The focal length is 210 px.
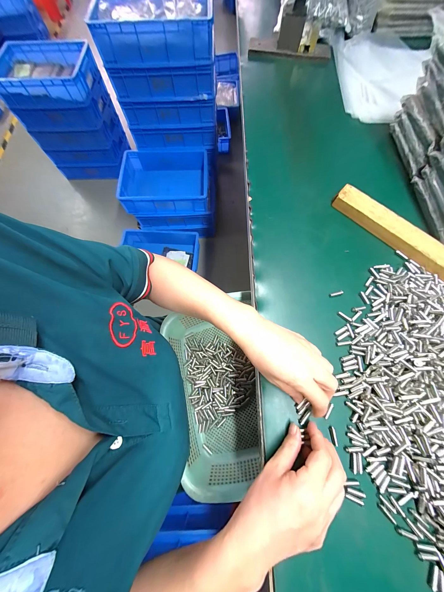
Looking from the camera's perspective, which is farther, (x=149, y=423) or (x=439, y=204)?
(x=439, y=204)

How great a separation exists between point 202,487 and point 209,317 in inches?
10.10

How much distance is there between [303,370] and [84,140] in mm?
1553

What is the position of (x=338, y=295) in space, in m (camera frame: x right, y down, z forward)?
(0.184, -0.001, 0.337)

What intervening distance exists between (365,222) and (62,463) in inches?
19.48

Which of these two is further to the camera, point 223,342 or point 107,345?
point 223,342

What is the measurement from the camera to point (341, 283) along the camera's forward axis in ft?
1.13

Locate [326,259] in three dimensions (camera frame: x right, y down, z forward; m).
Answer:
(0.179, -0.063, 0.366)

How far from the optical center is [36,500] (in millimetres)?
135

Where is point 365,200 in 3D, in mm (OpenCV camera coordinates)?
(250, -167, 372)

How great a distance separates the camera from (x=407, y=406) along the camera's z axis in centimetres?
27.1

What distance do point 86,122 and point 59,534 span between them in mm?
1500

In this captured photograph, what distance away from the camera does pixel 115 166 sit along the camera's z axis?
1316 mm

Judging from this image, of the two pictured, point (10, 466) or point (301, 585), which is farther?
point (301, 585)

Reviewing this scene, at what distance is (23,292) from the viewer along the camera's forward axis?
0.550ft

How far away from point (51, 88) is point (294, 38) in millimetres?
1066

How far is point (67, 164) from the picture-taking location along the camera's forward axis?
1266mm

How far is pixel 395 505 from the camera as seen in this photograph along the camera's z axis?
247 millimetres

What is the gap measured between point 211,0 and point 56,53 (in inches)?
33.75

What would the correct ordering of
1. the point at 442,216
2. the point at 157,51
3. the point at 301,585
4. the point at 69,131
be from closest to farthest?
the point at 301,585 < the point at 442,216 < the point at 157,51 < the point at 69,131

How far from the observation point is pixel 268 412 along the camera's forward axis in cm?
28.3

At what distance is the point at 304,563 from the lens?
234 mm

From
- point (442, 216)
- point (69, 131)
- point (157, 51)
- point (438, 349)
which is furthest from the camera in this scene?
point (69, 131)
